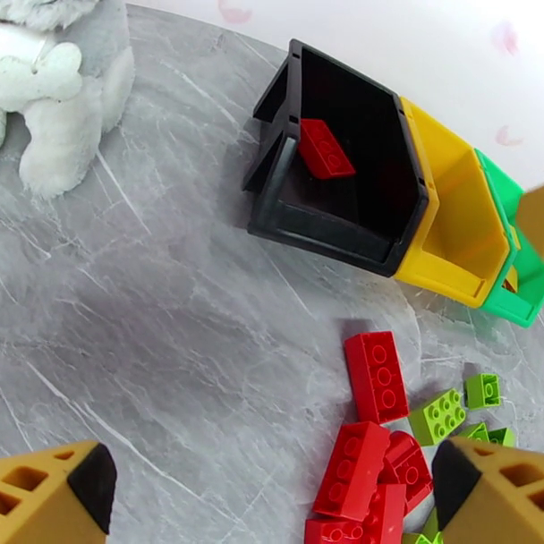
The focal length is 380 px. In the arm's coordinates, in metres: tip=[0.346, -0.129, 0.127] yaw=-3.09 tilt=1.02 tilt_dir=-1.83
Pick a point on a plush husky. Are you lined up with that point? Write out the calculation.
Plush husky: at (27, 80)
Going straight down, the gripper lands at: (180, 456)
Gap right in the picture: about -0.127 m
Gap up in the picture: about 0.156 m
Picture right, in the arm's axes = (cos(yaw), sin(yaw)) = (cos(-3.09), sin(-3.09)) = (-0.999, -0.052)
Picture up, in the arm's axes = (-sin(yaw), cos(yaw)) = (0.052, -0.999)
Move = gap right * picture right + gap up * picture up = -0.127 * (-0.999, -0.052) + 0.156 * (0.052, -0.999) = (0.135, -0.149) m
Goal = tip + move = (0.346, -0.129) + (0.135, -0.149) = (0.481, -0.278) m
Distance to move = sqrt(0.135^2 + (-0.149)^2) = 0.201 m
Lined up (within 0.02 m)? 0.201 >= 0.02, so no
